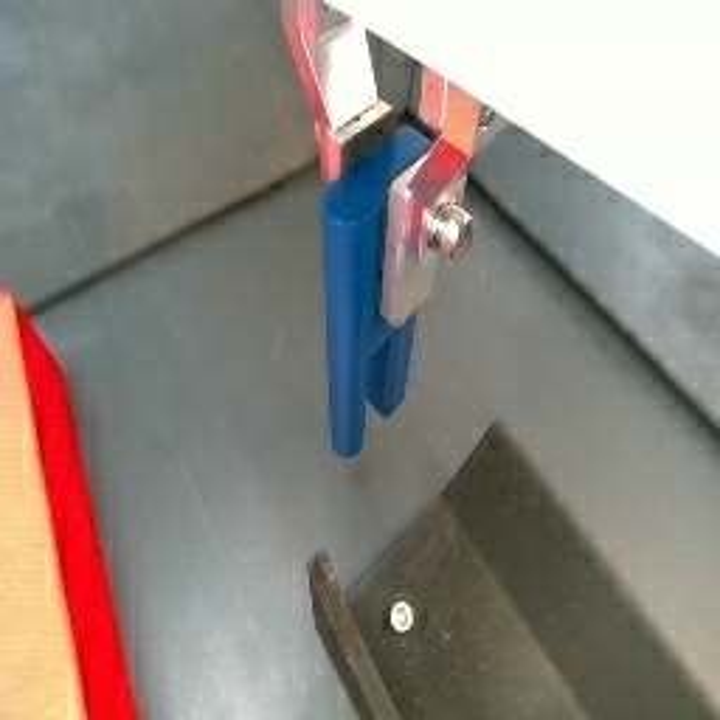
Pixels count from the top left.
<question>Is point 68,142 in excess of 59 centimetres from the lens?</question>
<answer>No</answer>
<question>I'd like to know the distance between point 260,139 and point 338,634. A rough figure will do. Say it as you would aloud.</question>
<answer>Twenty-six centimetres</answer>
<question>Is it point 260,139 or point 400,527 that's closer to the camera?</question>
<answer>Point 400,527</answer>
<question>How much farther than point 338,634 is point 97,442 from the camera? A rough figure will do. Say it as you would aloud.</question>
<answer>Ten centimetres</answer>
